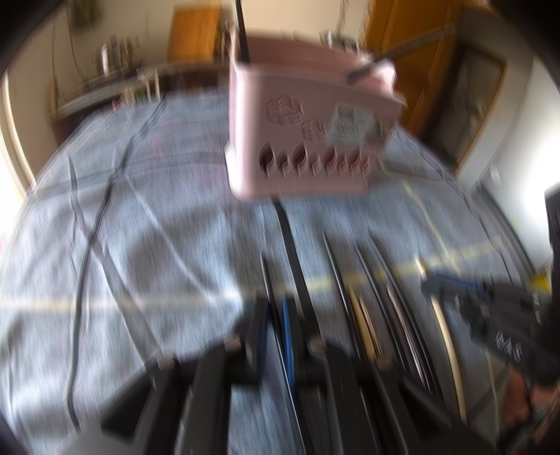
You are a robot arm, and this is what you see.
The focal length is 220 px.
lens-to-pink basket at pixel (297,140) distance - 150 millimeters.
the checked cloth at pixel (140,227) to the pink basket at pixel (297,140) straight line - 139 millimeters.
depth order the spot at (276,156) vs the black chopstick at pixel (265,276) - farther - The spot at (276,156).
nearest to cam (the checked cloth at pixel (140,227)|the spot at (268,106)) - The spot at (268,106).
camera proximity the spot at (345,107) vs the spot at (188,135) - The spot at (345,107).
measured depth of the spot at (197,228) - 151 millimeters.
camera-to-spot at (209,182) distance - 188 millimeters.
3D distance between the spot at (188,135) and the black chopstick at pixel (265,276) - 214 millimeters.
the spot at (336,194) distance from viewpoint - 203 millimeters.
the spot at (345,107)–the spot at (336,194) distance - 90 millimeters.
